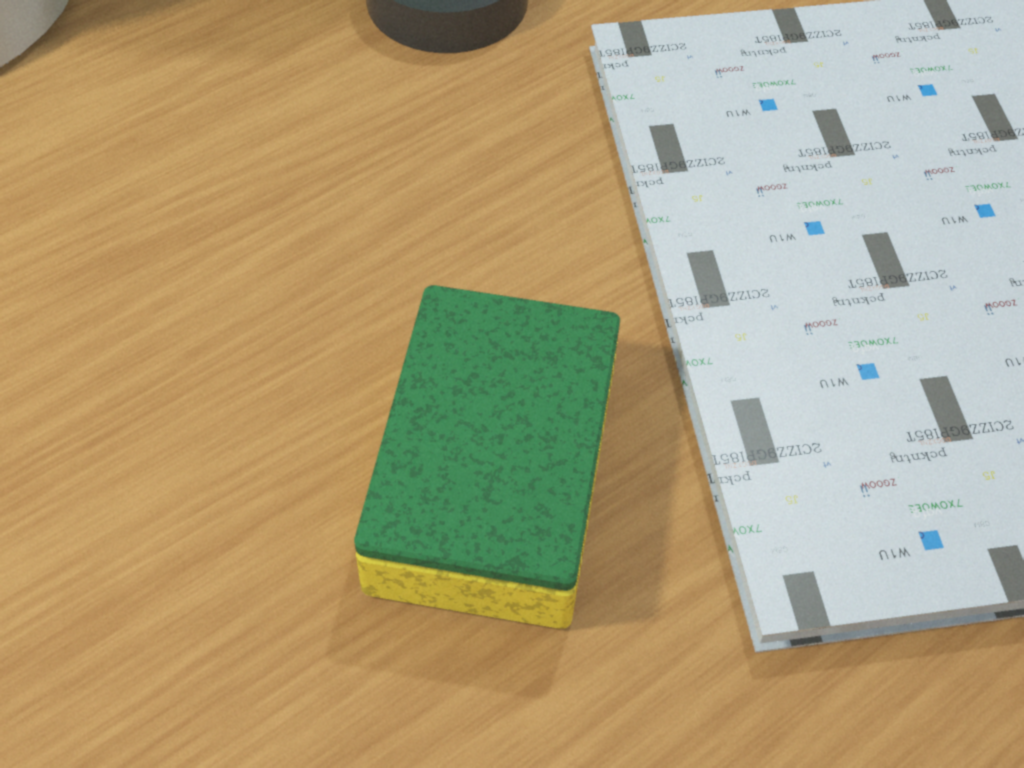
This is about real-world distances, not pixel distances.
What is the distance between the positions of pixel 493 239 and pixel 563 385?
8.8 cm

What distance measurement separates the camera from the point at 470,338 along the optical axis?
392mm

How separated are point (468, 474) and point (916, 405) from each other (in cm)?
13.8

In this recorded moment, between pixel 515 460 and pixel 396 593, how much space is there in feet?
0.16

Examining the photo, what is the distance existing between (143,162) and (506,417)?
0.18 m

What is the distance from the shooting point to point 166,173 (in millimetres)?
468

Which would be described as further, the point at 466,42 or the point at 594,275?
the point at 466,42

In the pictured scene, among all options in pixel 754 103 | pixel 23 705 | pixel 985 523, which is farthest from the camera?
pixel 754 103

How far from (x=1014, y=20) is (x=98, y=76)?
0.34 metres

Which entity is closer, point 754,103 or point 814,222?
point 814,222

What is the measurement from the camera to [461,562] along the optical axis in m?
0.35

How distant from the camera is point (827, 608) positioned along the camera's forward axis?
364mm

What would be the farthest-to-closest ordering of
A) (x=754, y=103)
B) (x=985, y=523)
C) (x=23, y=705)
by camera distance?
(x=754, y=103), (x=985, y=523), (x=23, y=705)

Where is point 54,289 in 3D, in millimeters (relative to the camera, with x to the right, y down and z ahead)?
(-146, -30, 437)

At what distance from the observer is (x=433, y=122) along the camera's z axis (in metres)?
0.48

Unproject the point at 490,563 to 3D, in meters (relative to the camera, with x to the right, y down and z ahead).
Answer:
(-0.006, 0.046, 0.350)

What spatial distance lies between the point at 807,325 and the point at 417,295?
4.85 inches

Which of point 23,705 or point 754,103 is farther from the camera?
point 754,103

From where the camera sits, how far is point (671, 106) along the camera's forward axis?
0.48 meters

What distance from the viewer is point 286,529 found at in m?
0.39

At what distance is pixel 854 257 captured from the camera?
43.7cm

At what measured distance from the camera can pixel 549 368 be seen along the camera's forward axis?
1.268ft

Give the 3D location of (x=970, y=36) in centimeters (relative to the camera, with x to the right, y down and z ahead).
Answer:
(16.8, -12.7, 50.0)
